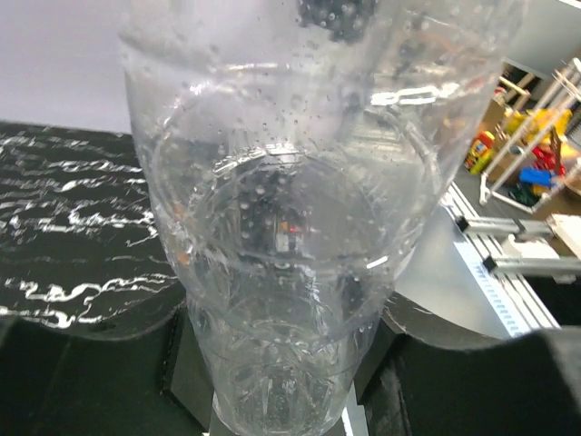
Question: Say the depth of the spot at pixel [360, 350].
Answer: The camera is 9.3 cm from the spot at pixel [360, 350].

Question: Find the depth of the spot at pixel [543, 119].
Answer: Estimated at 268.5 cm.

Question: Find the real distance, not the image one, between the spot at pixel [150, 421] and the spot at pixel [36, 46].
Answer: My estimate is 82.0 cm.

Question: distance camera the spot at pixel [478, 153]
Answer: The camera is 273.0 cm from the spot at pixel [478, 153].

Question: Please tell me the depth of the spot at pixel [506, 146] as seen from the camera.
Answer: Roughly 255.7 cm.

Question: please estimate depth for the spot at pixel [558, 275]
Answer: Approximately 75.5 cm.

Question: Give me the range from the camera to the spot at pixel [36, 46].
Answer: About 65.2 cm from the camera.

Question: Where along the depth axis is the spot at pixel [150, 421], counting from the camera?
Answer: Roughly 6.8 cm.

